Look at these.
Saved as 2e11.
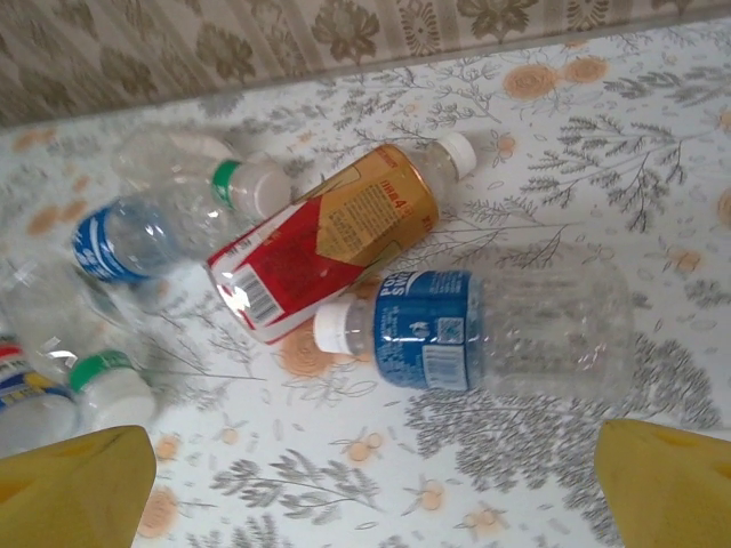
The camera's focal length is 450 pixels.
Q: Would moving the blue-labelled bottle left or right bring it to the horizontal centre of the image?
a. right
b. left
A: b
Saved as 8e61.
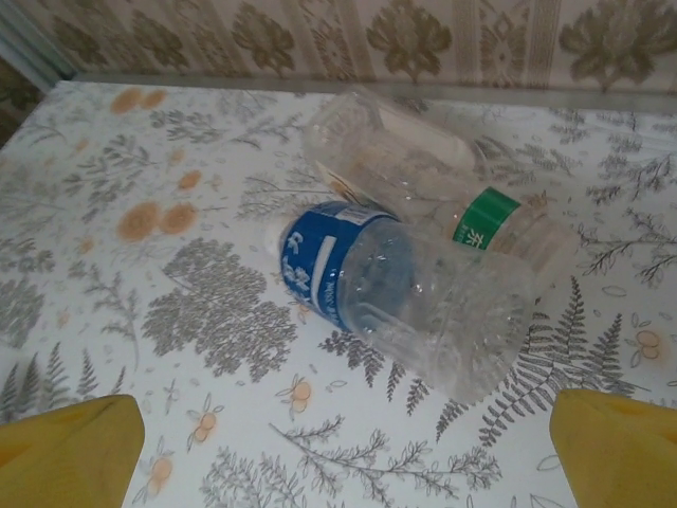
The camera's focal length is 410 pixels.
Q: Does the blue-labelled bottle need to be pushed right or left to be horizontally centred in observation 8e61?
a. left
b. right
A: a
